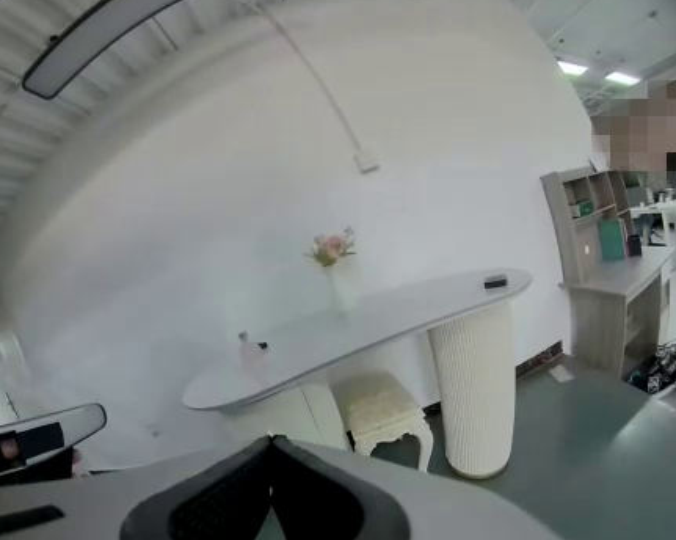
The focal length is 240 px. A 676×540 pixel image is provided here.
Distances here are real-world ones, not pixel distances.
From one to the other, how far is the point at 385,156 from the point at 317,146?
0.305m

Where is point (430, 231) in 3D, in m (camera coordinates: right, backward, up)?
(0.425, -1.119, 0.181)

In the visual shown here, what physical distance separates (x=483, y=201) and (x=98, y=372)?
2427mm

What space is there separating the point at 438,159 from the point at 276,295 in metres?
0.998

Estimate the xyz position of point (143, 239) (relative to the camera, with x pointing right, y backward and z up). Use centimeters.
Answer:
(-98.0, -97.7, 20.6)

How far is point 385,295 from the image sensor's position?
99.1 centimetres

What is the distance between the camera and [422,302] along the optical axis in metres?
0.734

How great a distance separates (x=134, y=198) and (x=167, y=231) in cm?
30.3

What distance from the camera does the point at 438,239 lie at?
1.122 meters

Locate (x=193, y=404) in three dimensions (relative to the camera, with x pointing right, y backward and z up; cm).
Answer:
(-37.1, -47.9, -35.0)

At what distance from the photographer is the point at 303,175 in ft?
3.500

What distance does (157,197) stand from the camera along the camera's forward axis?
0.991 meters

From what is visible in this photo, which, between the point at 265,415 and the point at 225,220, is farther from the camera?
the point at 225,220

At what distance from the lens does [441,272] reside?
112.3cm

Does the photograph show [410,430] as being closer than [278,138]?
Yes

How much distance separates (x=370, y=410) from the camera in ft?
2.508

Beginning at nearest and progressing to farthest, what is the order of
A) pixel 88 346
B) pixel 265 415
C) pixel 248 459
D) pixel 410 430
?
pixel 248 459, pixel 265 415, pixel 410 430, pixel 88 346

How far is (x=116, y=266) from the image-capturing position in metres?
0.953

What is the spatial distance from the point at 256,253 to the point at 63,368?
1.712 meters

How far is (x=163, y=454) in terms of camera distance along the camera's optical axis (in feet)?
3.134

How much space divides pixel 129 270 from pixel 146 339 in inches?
15.70

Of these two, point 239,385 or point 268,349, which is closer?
point 239,385

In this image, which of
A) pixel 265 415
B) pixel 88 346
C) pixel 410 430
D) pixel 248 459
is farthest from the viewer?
pixel 88 346
